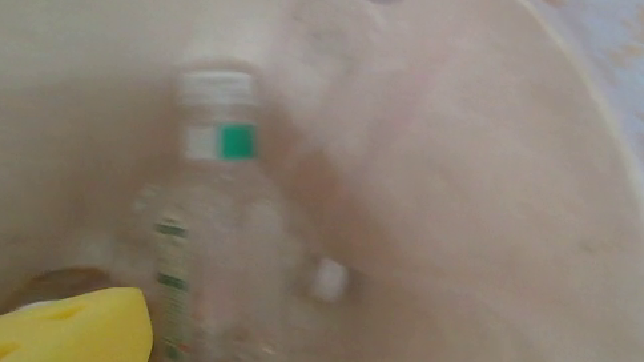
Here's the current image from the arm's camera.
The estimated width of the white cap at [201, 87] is 18 millimetres.
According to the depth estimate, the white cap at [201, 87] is 280 millimetres from the camera.
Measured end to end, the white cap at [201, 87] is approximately 39 millimetres.
